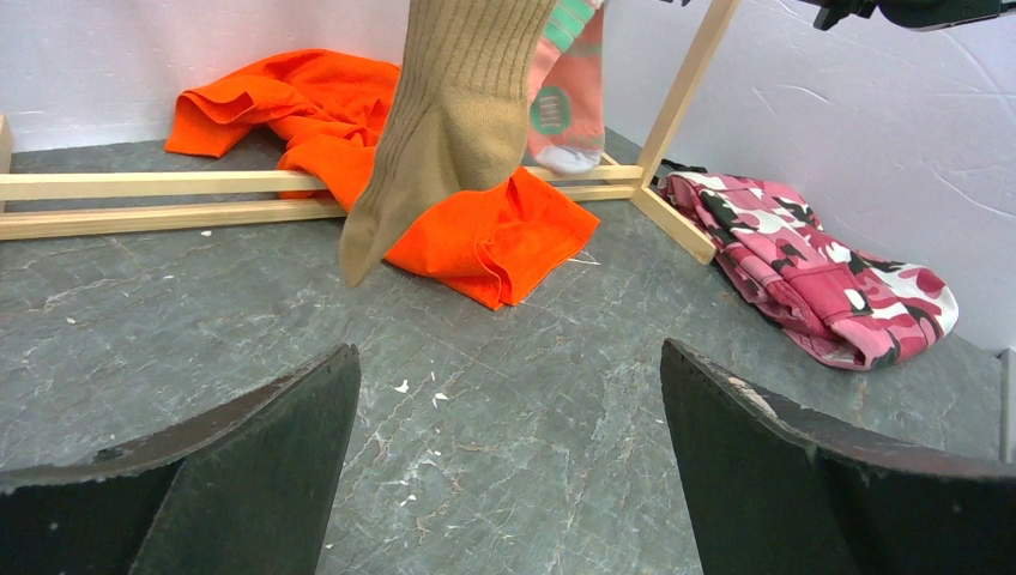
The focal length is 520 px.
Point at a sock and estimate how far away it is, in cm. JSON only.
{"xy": [453, 138], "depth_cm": 25.4}
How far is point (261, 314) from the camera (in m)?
0.347
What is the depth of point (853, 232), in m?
0.698
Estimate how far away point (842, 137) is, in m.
0.674
